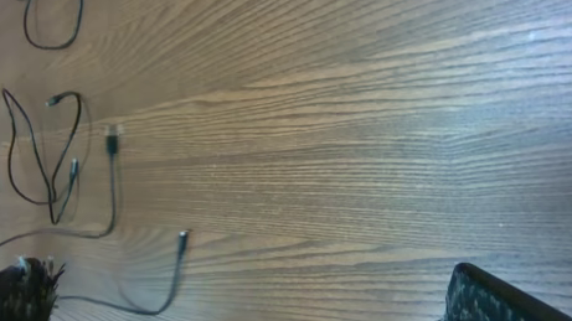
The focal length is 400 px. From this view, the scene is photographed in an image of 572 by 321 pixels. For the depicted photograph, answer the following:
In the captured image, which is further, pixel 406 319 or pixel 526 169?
pixel 406 319

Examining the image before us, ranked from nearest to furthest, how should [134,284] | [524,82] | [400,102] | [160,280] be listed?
[524,82], [400,102], [160,280], [134,284]

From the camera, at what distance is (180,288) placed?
0.527 metres

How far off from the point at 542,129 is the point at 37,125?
777 mm

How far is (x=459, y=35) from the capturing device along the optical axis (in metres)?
0.305

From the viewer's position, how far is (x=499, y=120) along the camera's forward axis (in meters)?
0.299

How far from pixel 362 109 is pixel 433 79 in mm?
63

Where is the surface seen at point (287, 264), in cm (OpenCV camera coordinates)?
(0.0, 10.7, 42.3)

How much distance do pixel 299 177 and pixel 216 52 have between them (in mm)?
172

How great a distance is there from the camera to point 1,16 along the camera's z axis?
772 mm

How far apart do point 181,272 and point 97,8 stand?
404 mm

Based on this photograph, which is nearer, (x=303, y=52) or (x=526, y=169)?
(x=526, y=169)

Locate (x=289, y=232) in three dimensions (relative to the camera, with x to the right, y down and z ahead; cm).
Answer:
(0.3, 7.2, 41.6)

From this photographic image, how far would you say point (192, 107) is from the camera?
0.475 meters

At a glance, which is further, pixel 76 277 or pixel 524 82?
pixel 76 277

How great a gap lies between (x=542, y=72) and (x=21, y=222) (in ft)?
3.001

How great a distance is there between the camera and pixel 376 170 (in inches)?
14.02

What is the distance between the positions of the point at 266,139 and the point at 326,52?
10.9 cm

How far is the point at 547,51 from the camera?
27.7 centimetres

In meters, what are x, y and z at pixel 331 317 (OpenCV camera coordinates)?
(0.043, 0.151, 0.401)

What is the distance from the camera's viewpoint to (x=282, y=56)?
0.395 metres

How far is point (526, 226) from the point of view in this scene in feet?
0.980

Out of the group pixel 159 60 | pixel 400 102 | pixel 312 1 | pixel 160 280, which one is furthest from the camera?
pixel 160 280
